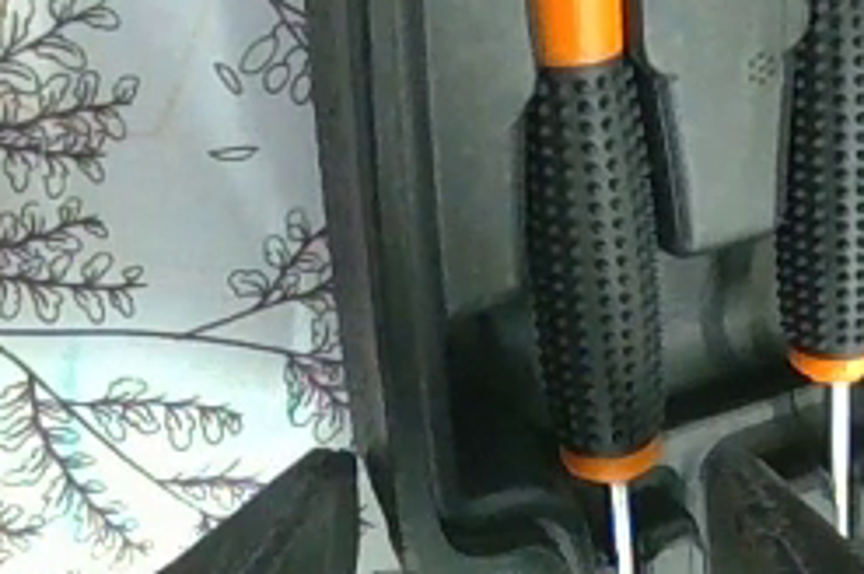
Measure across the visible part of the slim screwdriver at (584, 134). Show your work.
Actual size: about 1.2 cm
Opposite edges: (527, 138), (645, 130)
Size in pixels = sqrt((645 - 527)^2 + (138 - 130)^2) = 118 px
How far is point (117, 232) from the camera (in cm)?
14.2
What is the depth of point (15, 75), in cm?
13.2
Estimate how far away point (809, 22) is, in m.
0.140
